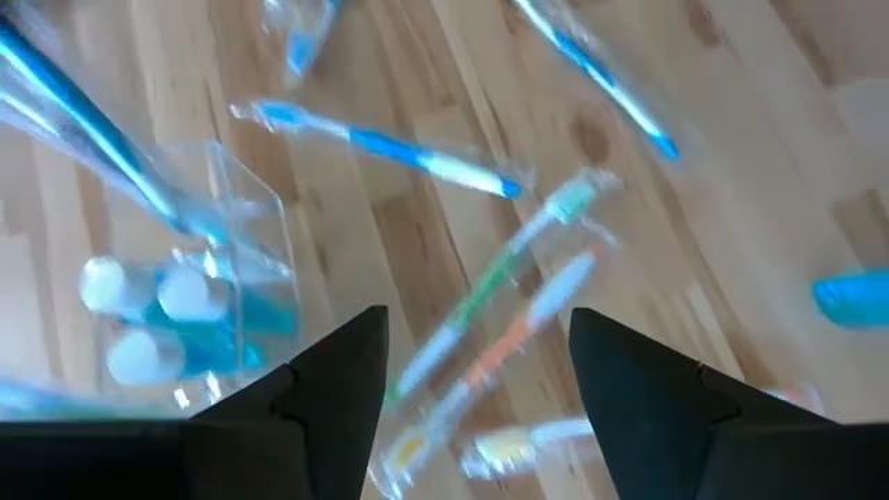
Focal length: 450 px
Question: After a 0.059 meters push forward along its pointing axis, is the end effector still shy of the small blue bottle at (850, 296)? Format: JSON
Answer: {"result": true}

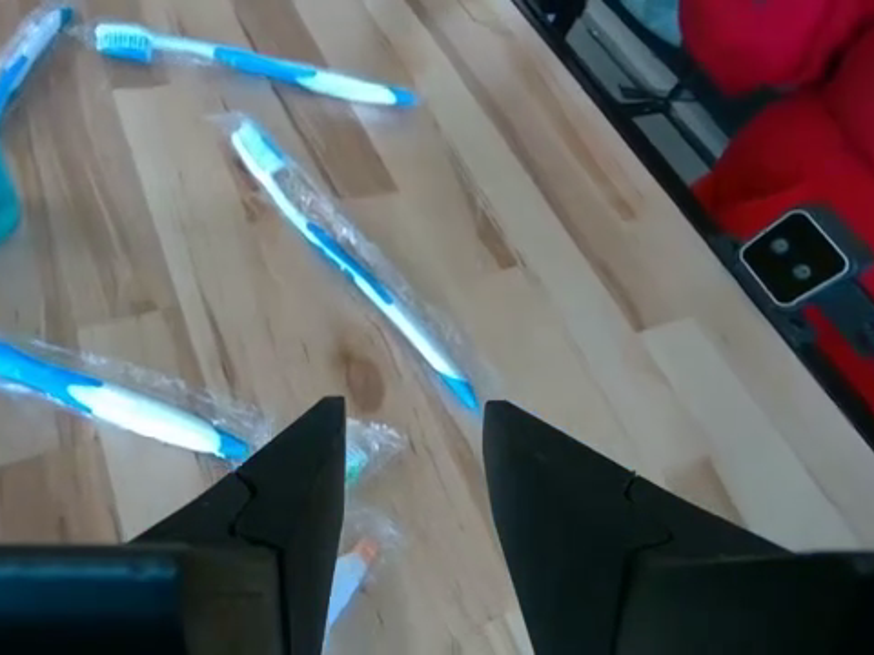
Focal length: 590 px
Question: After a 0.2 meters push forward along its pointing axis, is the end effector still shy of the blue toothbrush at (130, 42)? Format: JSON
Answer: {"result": true}

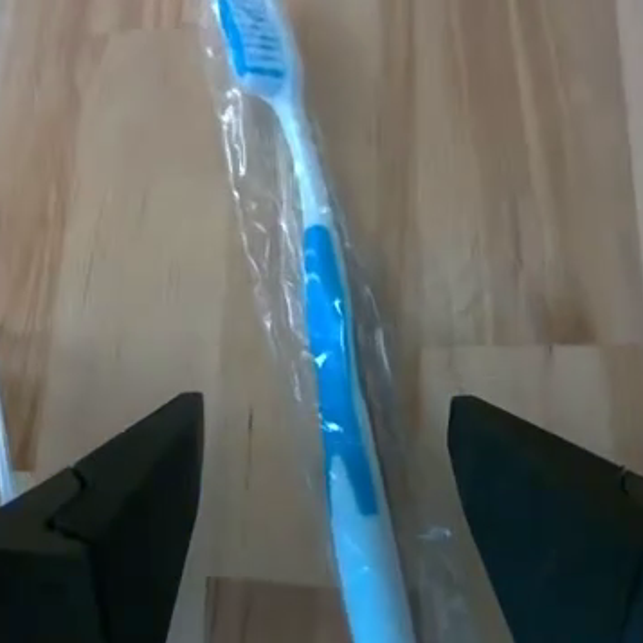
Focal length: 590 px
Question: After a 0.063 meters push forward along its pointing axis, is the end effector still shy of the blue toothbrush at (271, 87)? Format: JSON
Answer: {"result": false}

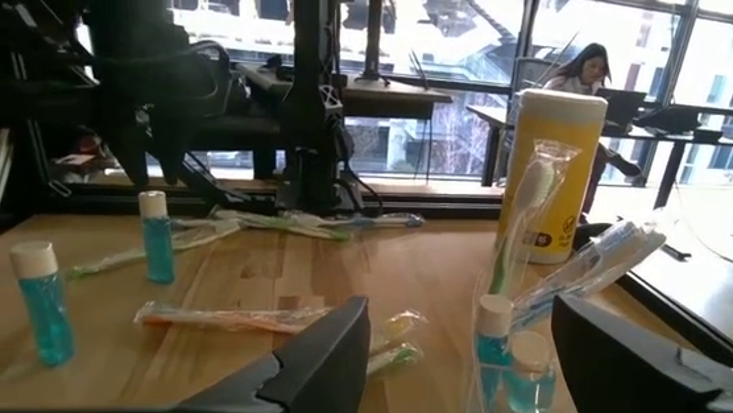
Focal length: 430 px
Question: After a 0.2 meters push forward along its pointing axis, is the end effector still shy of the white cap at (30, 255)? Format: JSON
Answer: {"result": false}

